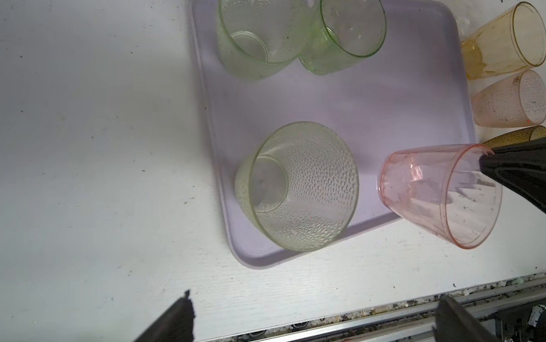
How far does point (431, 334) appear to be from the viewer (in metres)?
0.355

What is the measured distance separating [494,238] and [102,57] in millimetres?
552

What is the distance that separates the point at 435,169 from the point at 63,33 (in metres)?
0.312

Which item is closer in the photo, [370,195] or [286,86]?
[286,86]

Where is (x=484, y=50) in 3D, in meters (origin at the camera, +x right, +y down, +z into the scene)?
(0.299, -0.159, 0.338)

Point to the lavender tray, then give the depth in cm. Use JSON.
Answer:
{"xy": [346, 113], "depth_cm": 32.0}

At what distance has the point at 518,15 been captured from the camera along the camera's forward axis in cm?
31.8

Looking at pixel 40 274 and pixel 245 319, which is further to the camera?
pixel 245 319

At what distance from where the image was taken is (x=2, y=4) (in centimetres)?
23.6

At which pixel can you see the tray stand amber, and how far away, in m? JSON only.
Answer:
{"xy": [506, 40], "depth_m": 0.306}

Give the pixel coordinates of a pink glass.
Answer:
(431, 191)

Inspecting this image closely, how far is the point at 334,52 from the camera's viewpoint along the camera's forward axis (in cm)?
23.8

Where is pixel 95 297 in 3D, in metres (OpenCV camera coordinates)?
(-0.138, 0.093, 0.250)

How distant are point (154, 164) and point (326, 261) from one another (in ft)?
0.650

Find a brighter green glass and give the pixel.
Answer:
(346,26)

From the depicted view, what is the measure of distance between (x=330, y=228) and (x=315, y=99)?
0.163 m

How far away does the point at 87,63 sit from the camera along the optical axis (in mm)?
250

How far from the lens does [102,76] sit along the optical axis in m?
0.253

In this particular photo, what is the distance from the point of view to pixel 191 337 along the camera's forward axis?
10.4 cm

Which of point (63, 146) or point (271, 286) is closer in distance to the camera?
point (63, 146)

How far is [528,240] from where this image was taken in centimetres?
42.6
